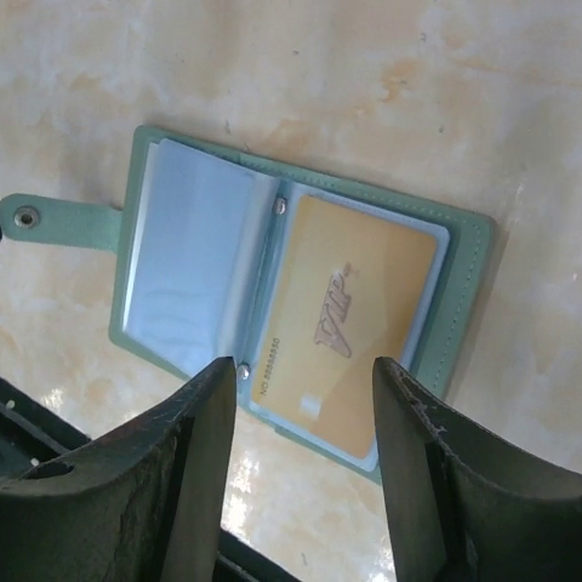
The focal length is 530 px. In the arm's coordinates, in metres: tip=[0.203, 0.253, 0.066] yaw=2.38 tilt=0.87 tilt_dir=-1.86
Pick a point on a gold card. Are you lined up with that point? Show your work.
Gold card: at (358, 257)
Going straight down, the gripper lands at: (364, 339)
Error right in the image ≈ -0.003 m
Error up in the image ≈ 0.029 m
Image right, in the arm's axes = (cos(yaw), sin(yaw)) = (cos(2.38), sin(2.38)) = (-0.724, 0.690)
Image up, in the arm's axes = (-sin(yaw), cos(yaw)) = (-0.690, -0.724)
Move = error right × image right + error up × image up = -0.003 × (-0.724, 0.690) + 0.029 × (-0.690, -0.724) = (-0.018, -0.023) m
New position = tip + move = (0.203, 0.253) + (-0.018, -0.023) = (0.185, 0.230) m
Distance to move = √((-0.018)² + (-0.023)²) = 0.029 m
Lined up (within 0.02 m)? 0.029 ≥ 0.02, so no
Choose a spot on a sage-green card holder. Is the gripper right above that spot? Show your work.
Sage-green card holder: at (222, 239)
Going straight down, the gripper lands at: (364, 339)
Error right in the image ≈ -0.061 m
Error up in the image ≈ 0.035 m
Image right, in the arm's axes = (cos(yaw), sin(yaw)) = (cos(2.38), sin(2.38)) = (-0.724, 0.690)
Image up, in the arm's axes = (-sin(yaw), cos(yaw)) = (-0.690, -0.724)
Move = error right × image right + error up × image up = -0.061 × (-0.724, 0.690) + 0.035 × (-0.690, -0.724) = (0.020, -0.067) m
New position = tip + move = (0.203, 0.253) + (0.020, -0.067) = (0.223, 0.186) m
Distance to move = √(0.020² + (-0.067)²) = 0.070 m
Lined up (within 0.02 m)? 0.070 ≥ 0.02, so no
